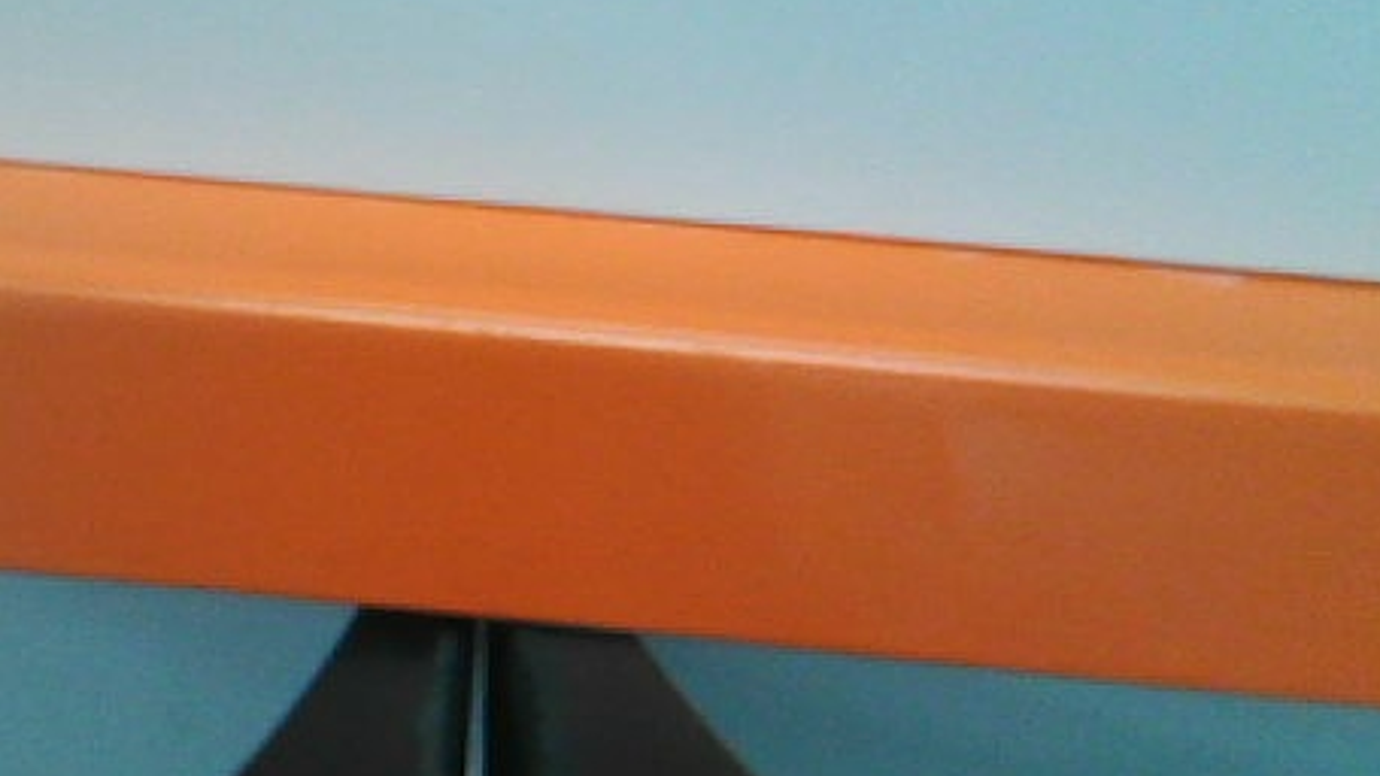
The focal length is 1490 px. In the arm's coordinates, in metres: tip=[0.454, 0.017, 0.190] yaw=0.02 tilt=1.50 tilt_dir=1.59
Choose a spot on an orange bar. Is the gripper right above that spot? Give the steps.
Orange bar: at (1126, 471)
Spot straight below the gripper: (491, 632)
Gap right in the picture ≈ 0.037 m
Gap up in the picture ≈ -0.018 m, ignoring height (the point only appears above the landing spot because of the viewpoint)
Picture right, in the arm's axes = (cos(yaw), sin(yaw)) = (cos(0.02), sin(0.02)) = (1.000, 0.020)
Picture up, in the arm's axes = (-sin(yaw), cos(yaw)) = (-0.020, 1.000)
Move = gap right × picture right + gap up × picture up = 0.037 × (1.000, 0.020) + (-0.018) × (-0.020, 1.000) = (0.037, -0.017) m
New position = tip + move = (0.454, 0.017) + (0.037, -0.017) = (0.491, 0.000) m
Length of the move = √(0.037² + (-0.017)²) = 0.041 m
Lined up (within 0.02 m)? 0.041 ≥ 0.02, so no
